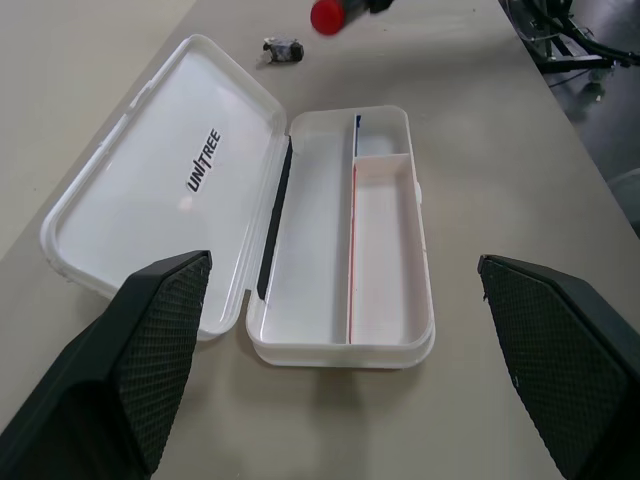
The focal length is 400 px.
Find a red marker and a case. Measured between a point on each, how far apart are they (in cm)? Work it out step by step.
Red marker: at (332, 15), depth ≈ 24.6 cm
Case: at (340, 301), depth ≈ 20.2 cm
Difference across the image ≈ 17.4 cm
Depth difference = 24.6 - 20.2 = 4.4 cm
Total distance = √(difference across the image² + depth difference²) = √(17.4² + 4.4²) = 17.9 cm
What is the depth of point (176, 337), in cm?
7.9
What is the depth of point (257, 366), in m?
0.188
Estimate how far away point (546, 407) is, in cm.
7.3
